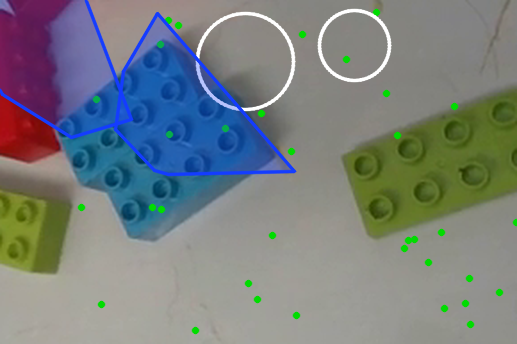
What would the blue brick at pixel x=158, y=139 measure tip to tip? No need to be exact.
6 centimeters end to end.
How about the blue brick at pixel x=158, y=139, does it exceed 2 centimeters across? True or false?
True
